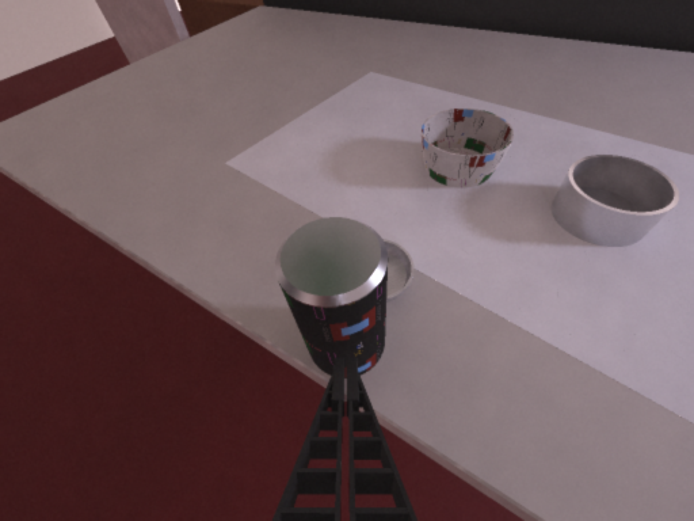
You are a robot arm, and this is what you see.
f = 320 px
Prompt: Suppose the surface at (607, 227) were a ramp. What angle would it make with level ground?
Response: ~89°.

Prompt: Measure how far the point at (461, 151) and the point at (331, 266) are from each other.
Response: ~13.3 inches.

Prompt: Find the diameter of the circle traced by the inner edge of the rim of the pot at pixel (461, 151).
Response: ~3.9 inches.

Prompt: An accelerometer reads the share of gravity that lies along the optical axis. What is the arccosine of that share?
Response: ~38°.

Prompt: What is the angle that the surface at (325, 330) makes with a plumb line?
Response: ~0°.

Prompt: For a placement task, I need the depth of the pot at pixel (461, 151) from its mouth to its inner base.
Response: ~1.9 inches.

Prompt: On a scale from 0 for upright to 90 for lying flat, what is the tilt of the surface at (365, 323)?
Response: ~0°.

